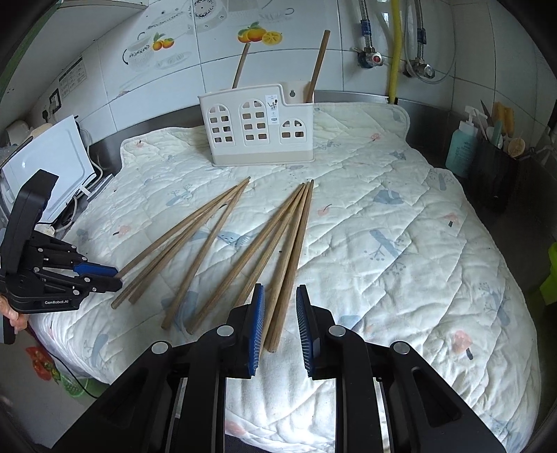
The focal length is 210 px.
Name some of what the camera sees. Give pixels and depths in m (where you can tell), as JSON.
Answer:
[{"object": "utensil holder", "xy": [259, 131], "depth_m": 0.326}, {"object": "bench", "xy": [428, 108], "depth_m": 0.365}, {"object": "wall tiles", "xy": [348, 42]}]

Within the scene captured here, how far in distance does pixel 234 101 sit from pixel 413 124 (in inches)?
17.03

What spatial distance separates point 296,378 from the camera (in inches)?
4.95

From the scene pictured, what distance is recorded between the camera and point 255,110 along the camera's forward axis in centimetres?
30.0

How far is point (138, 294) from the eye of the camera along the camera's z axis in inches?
7.32

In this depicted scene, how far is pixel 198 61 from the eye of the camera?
0.36 metres

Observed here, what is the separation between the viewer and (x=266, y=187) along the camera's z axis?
305mm

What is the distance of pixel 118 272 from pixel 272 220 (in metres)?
0.20

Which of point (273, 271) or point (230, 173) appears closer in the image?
point (273, 271)

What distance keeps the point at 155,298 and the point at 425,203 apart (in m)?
0.35

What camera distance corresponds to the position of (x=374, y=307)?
0.521 ft

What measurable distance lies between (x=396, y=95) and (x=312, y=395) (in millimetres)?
592

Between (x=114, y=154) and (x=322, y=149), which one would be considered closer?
(x=322, y=149)

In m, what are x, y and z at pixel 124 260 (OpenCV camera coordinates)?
(-0.197, 0.030, 0.224)

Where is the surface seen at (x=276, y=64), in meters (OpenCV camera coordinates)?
(-0.003, -0.391, 0.372)

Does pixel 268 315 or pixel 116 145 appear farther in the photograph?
pixel 116 145

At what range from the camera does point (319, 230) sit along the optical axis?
23.2cm

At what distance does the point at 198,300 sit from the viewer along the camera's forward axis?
0.18m
